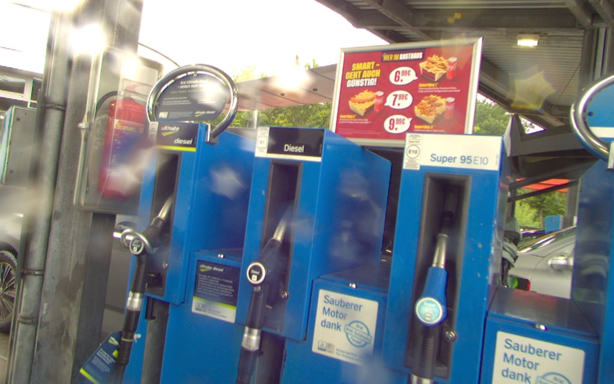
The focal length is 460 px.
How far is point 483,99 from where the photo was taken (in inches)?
51.2

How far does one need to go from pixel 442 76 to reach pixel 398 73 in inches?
5.0

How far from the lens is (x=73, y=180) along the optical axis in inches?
74.5

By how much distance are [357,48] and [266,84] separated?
12.5 meters

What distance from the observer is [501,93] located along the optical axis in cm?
139

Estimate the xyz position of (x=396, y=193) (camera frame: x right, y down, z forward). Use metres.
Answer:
(0.30, 0.00, 1.61)

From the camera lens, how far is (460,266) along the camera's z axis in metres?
2.30

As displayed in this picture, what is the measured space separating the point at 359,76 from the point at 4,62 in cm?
1414

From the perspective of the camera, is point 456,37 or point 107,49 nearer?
point 456,37

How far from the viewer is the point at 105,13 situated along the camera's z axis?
1893mm

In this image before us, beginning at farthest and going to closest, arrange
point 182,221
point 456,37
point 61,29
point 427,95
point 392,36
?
1. point 182,221
2. point 61,29
3. point 392,36
4. point 427,95
5. point 456,37

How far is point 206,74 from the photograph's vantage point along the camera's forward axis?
141 cm

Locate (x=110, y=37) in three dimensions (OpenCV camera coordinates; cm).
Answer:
(-84, -64, 188)

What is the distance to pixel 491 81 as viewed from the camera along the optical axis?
1306mm

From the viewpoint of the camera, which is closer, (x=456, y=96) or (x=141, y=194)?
(x=456, y=96)

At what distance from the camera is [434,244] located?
92.7 inches

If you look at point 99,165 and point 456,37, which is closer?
point 456,37

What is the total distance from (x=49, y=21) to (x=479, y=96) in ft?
6.15

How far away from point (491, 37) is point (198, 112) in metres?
0.82

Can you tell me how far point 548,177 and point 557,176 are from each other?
0.04 m

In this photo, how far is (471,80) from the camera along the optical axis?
4.16 feet

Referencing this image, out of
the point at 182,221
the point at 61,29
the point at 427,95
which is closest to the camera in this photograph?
the point at 427,95

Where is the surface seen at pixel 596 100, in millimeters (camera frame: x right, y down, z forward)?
(4527, -1395, 7746)
